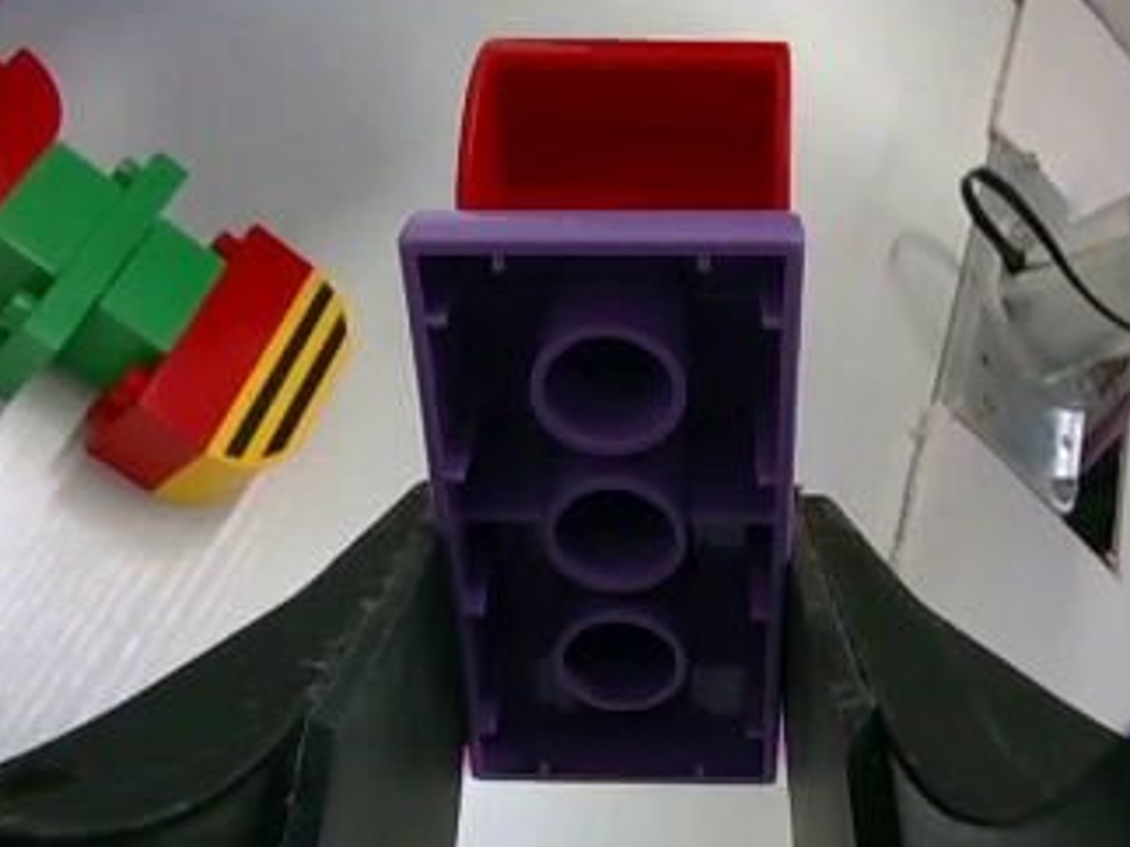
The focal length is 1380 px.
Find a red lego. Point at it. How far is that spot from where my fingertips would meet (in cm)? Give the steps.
Where the fingertips would meet: at (626, 522), depth ≈ 14.9 cm
Red lego: at (578, 124), depth ≈ 13.4 cm
Forward = object depth − fingertip depth = 13.4 − 14.9 = -1.5 cm
Right of the fingertips ≈ -0.4 cm
Down from the fingertips ≈ -4.1 cm
Distance = √(forward² + right² + down²) = √((-1.5)² + (-0.4)² + (-4.1)²) = 4.4 cm
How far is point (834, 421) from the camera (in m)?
0.534
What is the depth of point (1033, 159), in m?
0.723
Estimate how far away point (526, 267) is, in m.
0.117
